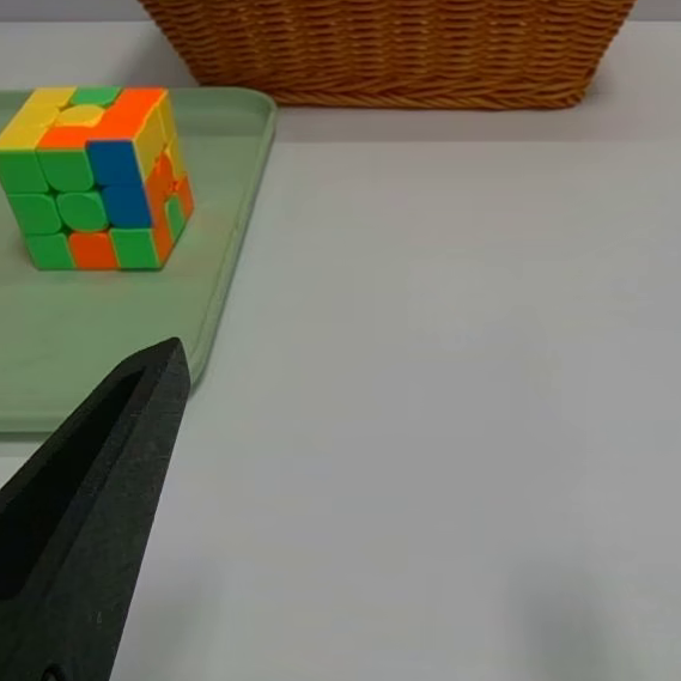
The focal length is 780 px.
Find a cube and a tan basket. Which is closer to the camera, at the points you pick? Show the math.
Cube: pixel (86, 159), depth ≈ 28.9 cm
Tan basket: pixel (341, 34), depth ≈ 41.0 cm
Compare the depths: 28.9 < 41.0
Closer to the camera: cube
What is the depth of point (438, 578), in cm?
21.8
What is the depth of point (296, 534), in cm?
22.9
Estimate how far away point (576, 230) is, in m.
0.35
